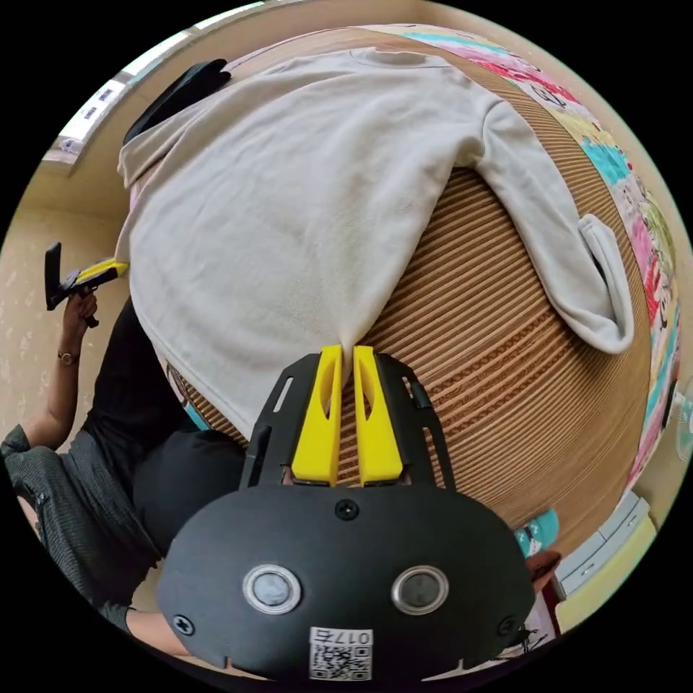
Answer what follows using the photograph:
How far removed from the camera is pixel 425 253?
0.423ft
